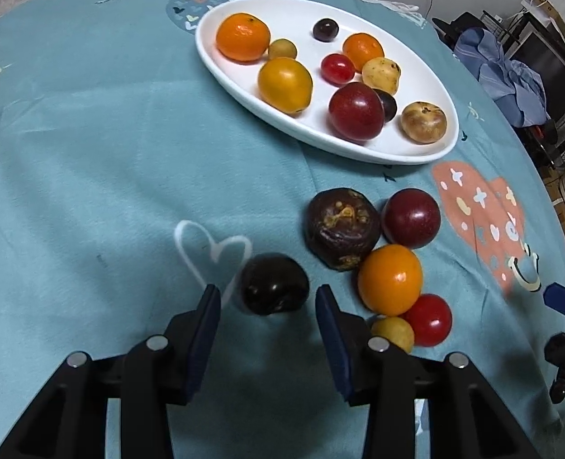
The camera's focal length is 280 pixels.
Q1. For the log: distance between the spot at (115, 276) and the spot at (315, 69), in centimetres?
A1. approx. 23.4 centimetres

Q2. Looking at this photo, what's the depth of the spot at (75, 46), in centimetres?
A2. approx. 17.1 centimetres

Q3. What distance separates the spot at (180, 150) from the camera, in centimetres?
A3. approx. 15.9 centimetres

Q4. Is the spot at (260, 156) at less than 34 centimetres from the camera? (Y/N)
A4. Y

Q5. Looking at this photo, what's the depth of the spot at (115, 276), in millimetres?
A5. approx. 121 millimetres

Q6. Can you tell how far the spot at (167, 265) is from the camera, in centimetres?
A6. approx. 13.1 centimetres

